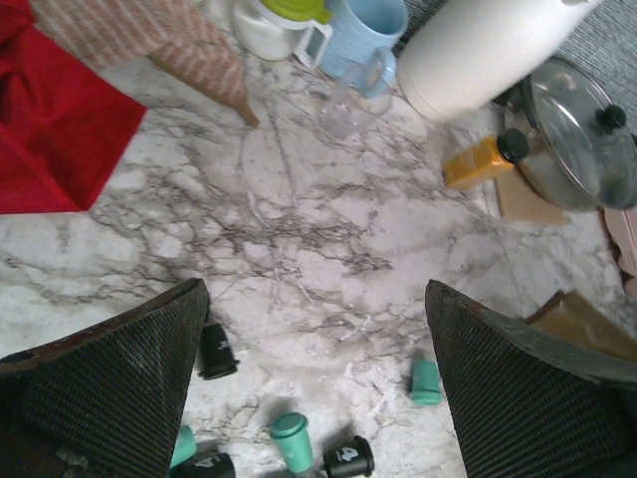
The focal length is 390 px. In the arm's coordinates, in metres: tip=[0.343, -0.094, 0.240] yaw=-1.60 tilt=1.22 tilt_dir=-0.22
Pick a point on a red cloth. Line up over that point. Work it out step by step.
Red cloth: pixel (70, 124)
Spot straight below the gripper: (194, 328)
Gap right in the picture ~ -0.125 m
Gap up in the picture ~ 0.173 m
Picture right, in the arm's axes = (cos(yaw), sin(yaw)) = (cos(-1.60), sin(-1.60)) = (-0.029, -1.000)
Picture up, in the arm's axes = (-sin(yaw), cos(yaw)) = (1.000, -0.029)
Move = gap right * picture right + gap up * picture up = -0.125 * (-0.029, -1.000) + 0.173 * (1.000, -0.029) = (0.177, 0.120) m
Goal = tip + move = (0.343, -0.094) + (0.177, 0.120) = (0.520, 0.026) m
Distance to move = sqrt(0.177**2 + 0.120**2) = 0.214 m
Already lined up (within 0.02 m)? 0.214 >= 0.02, so no
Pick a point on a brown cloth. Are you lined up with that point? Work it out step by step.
Brown cloth: pixel (105, 34)
Spot straight below the gripper: (194, 328)
Gap right in the picture ~ -0.108 m
Gap up in the picture ~ 0.253 m
Picture right, in the arm's axes = (cos(yaw), sin(yaw)) = (cos(-1.60), sin(-1.60)) = (-0.029, -1.000)
Picture up, in the arm's axes = (-sin(yaw), cos(yaw)) = (1.000, -0.029)
Move = gap right * picture right + gap up * picture up = -0.108 * (-0.029, -1.000) + 0.253 * (1.000, -0.029) = (0.256, 0.101) m
Goal = tip + move = (0.343, -0.094) + (0.256, 0.101) = (0.599, 0.007) m
Distance to move = sqrt(0.256**2 + 0.101**2) = 0.275 m
Lined up (within 0.02 m)? 0.275 >= 0.02, so no
